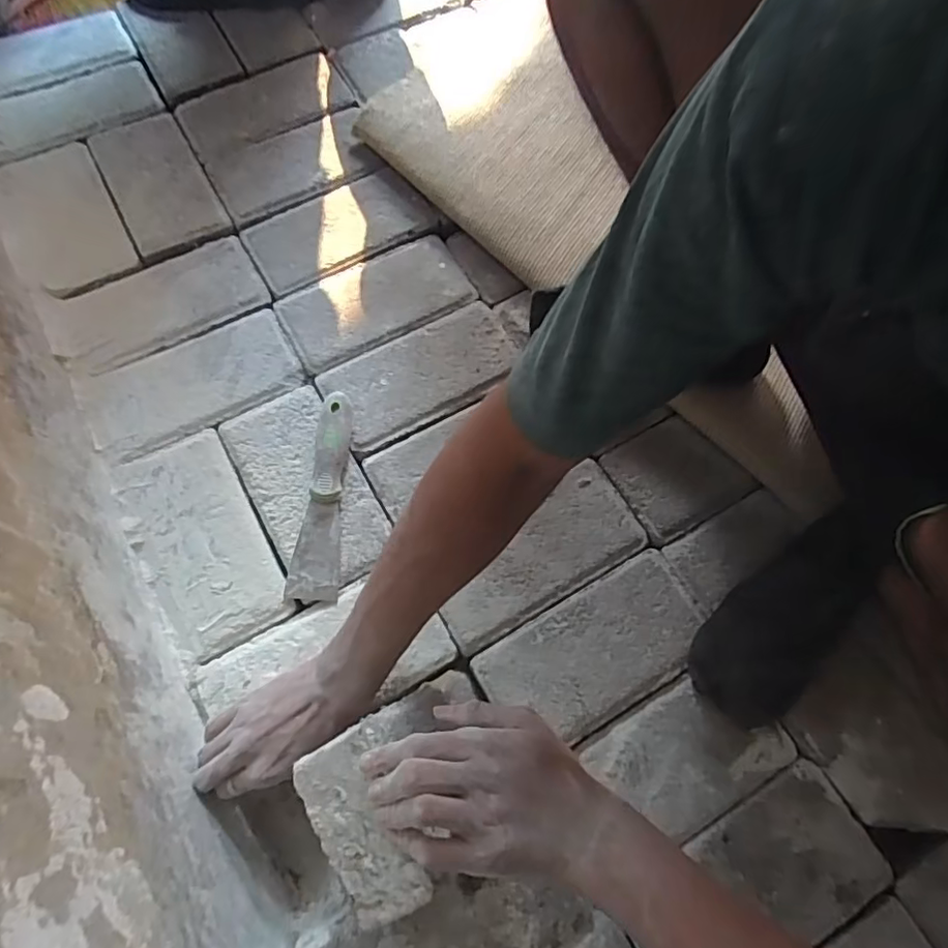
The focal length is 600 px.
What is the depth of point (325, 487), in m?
0.554
